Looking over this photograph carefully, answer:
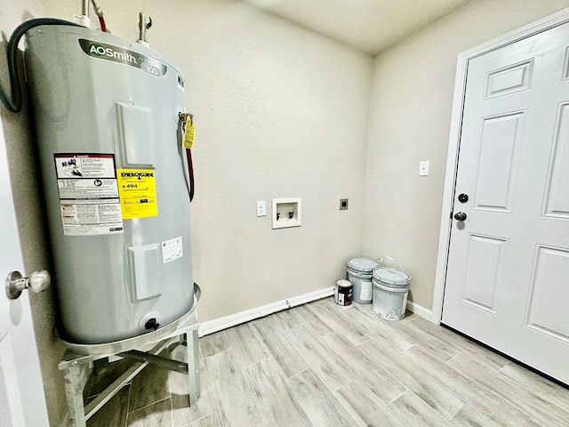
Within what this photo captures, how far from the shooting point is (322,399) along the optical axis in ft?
3.96

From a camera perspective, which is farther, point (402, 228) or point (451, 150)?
point (402, 228)

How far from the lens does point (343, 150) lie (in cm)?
220

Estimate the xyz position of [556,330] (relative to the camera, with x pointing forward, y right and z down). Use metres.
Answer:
(1.29, 1.56, 0.67)

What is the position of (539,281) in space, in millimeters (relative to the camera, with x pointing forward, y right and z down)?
(1350, 1524, 407)

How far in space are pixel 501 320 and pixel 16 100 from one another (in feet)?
8.87

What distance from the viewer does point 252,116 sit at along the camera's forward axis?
171cm

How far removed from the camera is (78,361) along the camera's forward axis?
2.83 ft

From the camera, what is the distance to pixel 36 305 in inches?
34.4

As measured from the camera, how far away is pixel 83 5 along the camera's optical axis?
0.85 metres

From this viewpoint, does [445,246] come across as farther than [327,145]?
No

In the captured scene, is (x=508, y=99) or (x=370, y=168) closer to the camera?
(x=508, y=99)

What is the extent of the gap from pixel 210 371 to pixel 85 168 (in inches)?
51.2

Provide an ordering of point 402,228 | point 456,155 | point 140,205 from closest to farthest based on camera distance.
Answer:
point 140,205, point 456,155, point 402,228

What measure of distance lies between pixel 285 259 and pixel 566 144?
1.89 m

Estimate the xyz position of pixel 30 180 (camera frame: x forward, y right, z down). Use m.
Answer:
(0.89, -1.00, -0.13)

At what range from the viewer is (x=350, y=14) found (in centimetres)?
169

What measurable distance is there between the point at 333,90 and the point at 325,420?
7.69 ft

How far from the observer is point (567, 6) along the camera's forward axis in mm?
1189

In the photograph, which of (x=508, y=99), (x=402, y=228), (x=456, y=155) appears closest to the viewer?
(x=508, y=99)

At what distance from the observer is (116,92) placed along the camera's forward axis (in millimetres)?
779

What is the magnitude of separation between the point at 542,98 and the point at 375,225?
4.62 feet

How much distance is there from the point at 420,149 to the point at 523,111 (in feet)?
2.06
